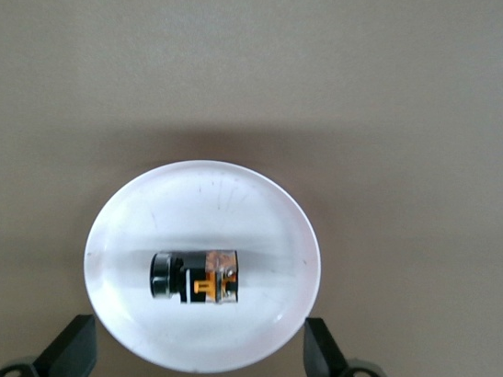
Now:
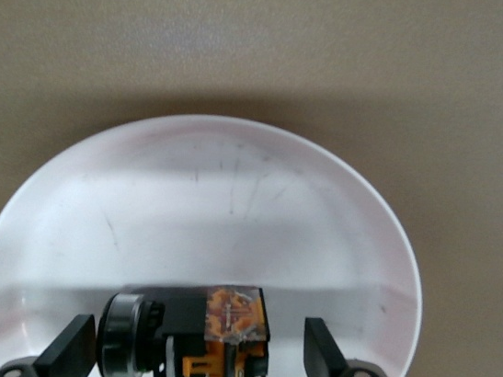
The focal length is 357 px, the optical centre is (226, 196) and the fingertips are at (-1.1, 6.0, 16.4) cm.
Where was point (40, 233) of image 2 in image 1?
[116, 221]
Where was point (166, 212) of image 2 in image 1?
[184, 208]
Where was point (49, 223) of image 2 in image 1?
[120, 217]
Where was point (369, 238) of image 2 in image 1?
[292, 221]
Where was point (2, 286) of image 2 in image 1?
[96, 249]
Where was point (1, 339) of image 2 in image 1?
[93, 279]
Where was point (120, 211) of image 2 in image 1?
[158, 208]
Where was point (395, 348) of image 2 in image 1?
[310, 283]
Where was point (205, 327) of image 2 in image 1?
[205, 267]
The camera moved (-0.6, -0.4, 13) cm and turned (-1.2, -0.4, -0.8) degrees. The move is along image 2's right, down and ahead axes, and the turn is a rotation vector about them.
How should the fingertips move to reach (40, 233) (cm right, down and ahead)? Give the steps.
Match in image 1: (116, 221)
Lens distortion: small
Without the rotation = (116, 221) rotated by (1.2, 0.4, 0.8) degrees = (119, 212)
Disparity in x = 119 - 40 = 79 px
Pixels from centre = 119 - 226 = -107 px
Depth = (focal length × move right - pixels from centre × move ahead) / disparity = (357 × (-0.6) - (-107) × 13) / 79 = (-214.2 - (-1391)) / 79 = 1176.8 / 79 = 14.9 cm
Right of the camera = (x - centre x) × depth / focal length = (40 - 226) × 14.9 / 357 = -7.8 cm
Down from the camera = (y - centre y) × depth / focal length = (233 - 196) × 14.9 / 357 = 1.5 cm
Offset = (right, down, depth) - fingertips = (-7.8, 1.5, 14.9) - (-1.1, 6.0, 16.4) = (-6.7, -4.5, -1.5) cm
Between the fingers? no
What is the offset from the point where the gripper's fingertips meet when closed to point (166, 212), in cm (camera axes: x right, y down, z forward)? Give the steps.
Match in image 1: (184, 208)
Lens distortion: small
Without the rotation = (184, 208) rotated by (1.2, 0.4, 0.8) degrees = (186, 200)
Disparity in x = 186 - 166 = 20 px
Pixels from centre = 186 - 226 = -40 px
Depth = (focal length × move right - pixels from centre × move ahead) / disparity = (357 × (-0.6) - (-40) × 13) / 20 = (-214.2 - (-520)) / 20 = 305.8 / 20 = 15.3 cm
Right of the camera = (x - centre x) × depth / focal length = (166 - 226) × 15.3 / 357 = -2.6 cm
Down from the camera = (y - centre y) × depth / focal length = (212 - 196) × 15.3 / 357 = 0.7 cm
Offset = (right, down, depth) - fingertips = (-2.6, 0.7, 15.3) - (-1.1, 6.0, 16.4) = (-1.5, -5.3, -1.1) cm
Between the fingers? no
